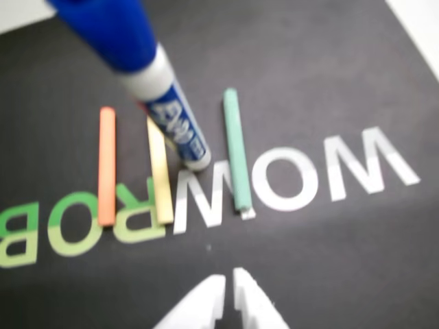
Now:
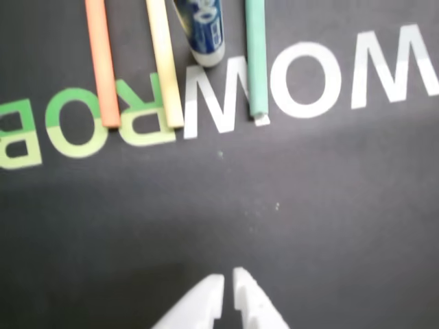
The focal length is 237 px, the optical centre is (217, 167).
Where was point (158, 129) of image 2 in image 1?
[150, 226]
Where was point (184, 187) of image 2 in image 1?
[172, 288]
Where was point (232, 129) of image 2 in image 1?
[219, 222]
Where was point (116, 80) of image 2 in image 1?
[116, 184]
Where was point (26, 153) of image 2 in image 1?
[24, 252]
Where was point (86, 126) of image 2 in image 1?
[83, 225]
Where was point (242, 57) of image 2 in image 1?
[226, 161]
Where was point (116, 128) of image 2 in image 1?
[111, 226]
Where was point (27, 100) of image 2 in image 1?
[37, 202]
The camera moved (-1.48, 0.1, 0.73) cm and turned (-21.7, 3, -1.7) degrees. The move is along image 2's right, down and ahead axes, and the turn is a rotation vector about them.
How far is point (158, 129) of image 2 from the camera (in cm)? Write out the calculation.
Same point in image 1: (150, 226)
Lens distortion: small
Without the rotation = (150, 226) rotated by (21.7, -3, 1.7) degrees = (137, 133)
Disparity in x = 137 - 158 = -21 px
Pixels from centre = 137 - 217 = -80 px
Depth = (focal length × move right - pixels from centre × move ahead) / disparity = (237 × (-1.48) - (-80) × 0.73) / (-21) = (-350.76 - (-58.4)) / (-21) = -292.36 / (-21) = 13.9 cm
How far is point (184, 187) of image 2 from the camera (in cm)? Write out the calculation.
Same point in image 1: (172, 288)
Lens distortion: small
Without the rotation = (172, 288) rotated by (21.7, -3, 1.7) degrees = (162, 188)
Disparity in x = 162 - 184 = -22 px
Pixels from centre = 162 - 217 = -55 px
Depth = (focal length × move right - pixels from centre × move ahead) / disparity = (237 × (-1.48) - (-55) × 0.73) / (-22) = (-350.76 - (-40.15)) / (-22) = -310.61 / (-22) = 14.1 cm
